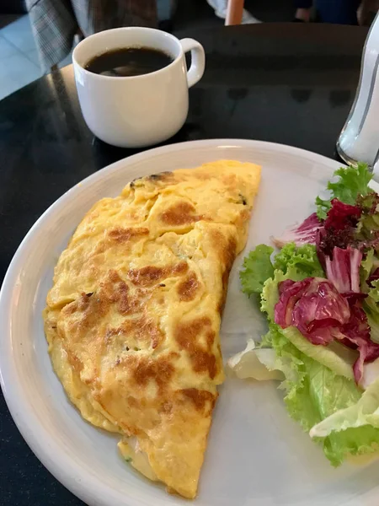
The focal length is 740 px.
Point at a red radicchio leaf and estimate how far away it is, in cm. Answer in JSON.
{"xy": [337, 229], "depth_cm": 47.3}
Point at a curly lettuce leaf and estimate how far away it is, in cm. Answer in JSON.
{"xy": [346, 187], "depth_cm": 49.9}
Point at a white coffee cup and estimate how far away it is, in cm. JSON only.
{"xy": [136, 94], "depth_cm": 52.2}
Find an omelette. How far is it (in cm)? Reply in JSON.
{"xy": [152, 312], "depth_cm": 44.3}
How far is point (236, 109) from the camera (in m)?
0.617
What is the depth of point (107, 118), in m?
0.538
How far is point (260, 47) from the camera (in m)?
0.666
